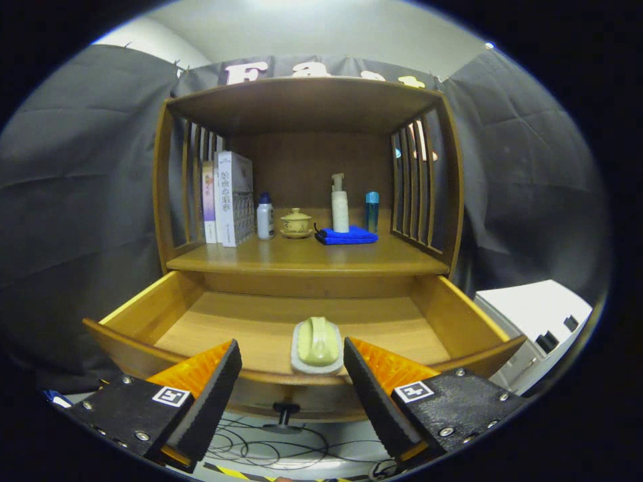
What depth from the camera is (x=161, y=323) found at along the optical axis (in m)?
0.268

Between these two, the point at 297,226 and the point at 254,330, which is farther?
the point at 297,226

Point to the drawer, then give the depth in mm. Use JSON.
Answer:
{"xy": [140, 314], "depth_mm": 219}

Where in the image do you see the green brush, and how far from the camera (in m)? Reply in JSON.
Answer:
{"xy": [316, 345], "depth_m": 0.266}

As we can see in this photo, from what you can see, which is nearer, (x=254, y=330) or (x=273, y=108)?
(x=254, y=330)

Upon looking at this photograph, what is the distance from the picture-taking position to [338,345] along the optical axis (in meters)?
0.276

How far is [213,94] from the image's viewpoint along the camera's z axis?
0.943 feet

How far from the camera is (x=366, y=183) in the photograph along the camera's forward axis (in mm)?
657

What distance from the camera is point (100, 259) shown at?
545 mm

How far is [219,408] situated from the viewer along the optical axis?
6.9 cm

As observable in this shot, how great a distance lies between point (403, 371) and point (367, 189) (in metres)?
0.637

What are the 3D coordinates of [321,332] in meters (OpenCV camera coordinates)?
(0.003, 0.152, 0.295)

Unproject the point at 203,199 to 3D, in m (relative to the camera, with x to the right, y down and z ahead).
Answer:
(-0.289, -0.125, 0.483)

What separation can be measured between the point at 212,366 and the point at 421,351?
0.310 meters

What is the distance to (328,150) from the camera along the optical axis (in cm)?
63.2

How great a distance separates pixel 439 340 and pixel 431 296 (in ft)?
0.326

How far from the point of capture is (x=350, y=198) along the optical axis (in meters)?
0.667

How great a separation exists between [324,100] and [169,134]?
1.079 feet
